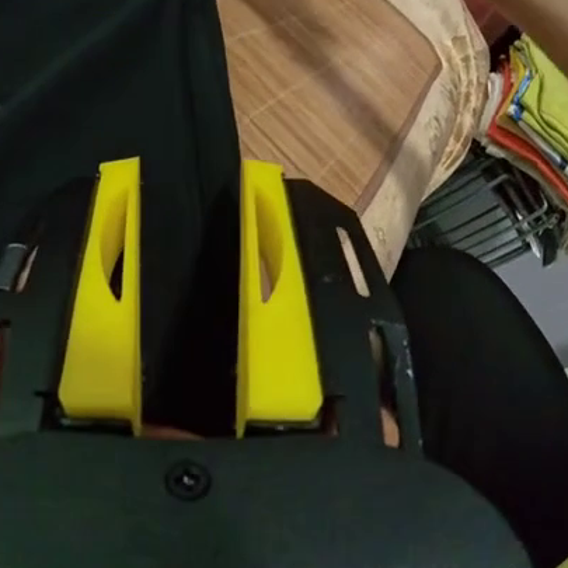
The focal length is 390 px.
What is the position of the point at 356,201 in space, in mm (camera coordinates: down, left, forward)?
(-78, -73, 382)

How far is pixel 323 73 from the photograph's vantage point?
0.44 meters

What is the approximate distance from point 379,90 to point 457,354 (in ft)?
1.19

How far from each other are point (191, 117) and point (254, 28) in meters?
0.23

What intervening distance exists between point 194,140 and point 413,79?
0.54 metres

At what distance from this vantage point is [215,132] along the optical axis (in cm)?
25.3

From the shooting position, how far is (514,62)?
0.86 meters

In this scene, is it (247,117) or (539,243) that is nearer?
(247,117)

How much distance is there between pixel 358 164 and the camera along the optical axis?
40.7cm

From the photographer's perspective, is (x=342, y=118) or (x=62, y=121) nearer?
(x=62, y=121)

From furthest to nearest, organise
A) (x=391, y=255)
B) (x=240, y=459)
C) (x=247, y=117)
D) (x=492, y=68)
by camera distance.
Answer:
(x=492, y=68) > (x=391, y=255) > (x=247, y=117) > (x=240, y=459)

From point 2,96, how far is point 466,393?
1.483 ft

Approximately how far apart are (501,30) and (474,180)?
0.42m

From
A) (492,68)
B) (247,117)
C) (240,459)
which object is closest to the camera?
(240,459)

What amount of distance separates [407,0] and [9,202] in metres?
0.97

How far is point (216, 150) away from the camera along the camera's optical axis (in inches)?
9.82

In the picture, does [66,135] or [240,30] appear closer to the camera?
[66,135]

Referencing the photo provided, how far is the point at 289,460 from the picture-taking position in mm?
61

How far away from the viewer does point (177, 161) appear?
236mm

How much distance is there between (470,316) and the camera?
1.302ft

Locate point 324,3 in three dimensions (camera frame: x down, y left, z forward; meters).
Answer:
(-0.448, -0.090, 0.543)

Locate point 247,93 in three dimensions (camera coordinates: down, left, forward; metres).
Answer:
(-0.177, 0.030, 0.340)

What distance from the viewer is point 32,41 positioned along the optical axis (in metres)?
0.20
